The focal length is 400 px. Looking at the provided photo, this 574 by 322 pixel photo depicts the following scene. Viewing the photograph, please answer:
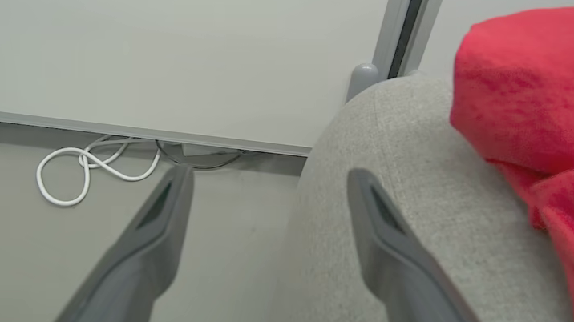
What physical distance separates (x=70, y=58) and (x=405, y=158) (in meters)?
0.58

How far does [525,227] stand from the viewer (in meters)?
0.15

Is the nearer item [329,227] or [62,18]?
[329,227]

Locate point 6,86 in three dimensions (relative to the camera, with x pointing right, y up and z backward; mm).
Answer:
(-465, 124, -624)

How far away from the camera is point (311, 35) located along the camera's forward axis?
0.57 meters

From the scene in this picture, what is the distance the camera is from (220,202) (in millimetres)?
663

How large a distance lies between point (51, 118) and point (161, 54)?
0.798ft

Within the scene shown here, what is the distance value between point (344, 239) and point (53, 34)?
1.915 feet

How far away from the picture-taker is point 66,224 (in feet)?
1.89

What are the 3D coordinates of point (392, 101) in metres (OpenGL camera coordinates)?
(0.072, 0.041, -0.272)

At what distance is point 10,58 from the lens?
596 millimetres

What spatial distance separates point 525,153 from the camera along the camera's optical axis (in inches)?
5.90

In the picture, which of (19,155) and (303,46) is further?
(19,155)

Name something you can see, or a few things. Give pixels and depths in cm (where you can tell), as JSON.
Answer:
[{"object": "seat", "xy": [509, 272], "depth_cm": 13.8}, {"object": "coiled white cable", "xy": [82, 177]}]

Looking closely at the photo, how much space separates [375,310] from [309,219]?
0.342ft

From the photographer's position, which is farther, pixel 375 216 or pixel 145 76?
pixel 145 76

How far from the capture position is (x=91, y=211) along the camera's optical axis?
0.60m

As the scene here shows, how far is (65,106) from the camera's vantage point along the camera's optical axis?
0.65m
